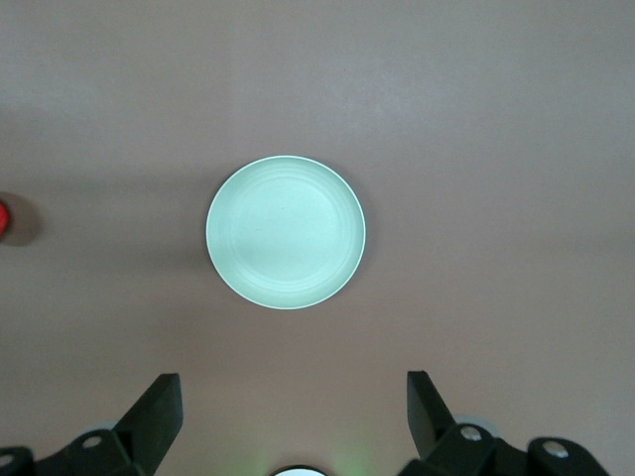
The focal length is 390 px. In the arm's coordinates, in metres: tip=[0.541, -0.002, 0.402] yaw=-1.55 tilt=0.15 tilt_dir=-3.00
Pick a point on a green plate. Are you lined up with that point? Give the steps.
Green plate: pixel (288, 227)
Spot straight below the gripper: (303, 207)
Gap right in the image ≈ -0.024 m
Gap up in the image ≈ -0.029 m
Image right, in the arm's axes = (cos(yaw), sin(yaw)) = (cos(-1.55), sin(-1.55)) = (0.021, -1.000)
Image up, in the arm's axes = (-sin(yaw), cos(yaw)) = (1.000, 0.021)
Move = gap right · image right + gap up · image up = -0.024 · (0.021, -1.000) + (-0.029) · (1.000, 0.021) = (-0.030, 0.023) m
Target = tip + move = (0.541, -0.002) + (-0.030, 0.023) = (0.511, 0.021) m
Distance to move = √((-0.030)² + 0.023²) = 0.038 m
Lined up (within 0.02 m)? 0.038 ≥ 0.02, so no
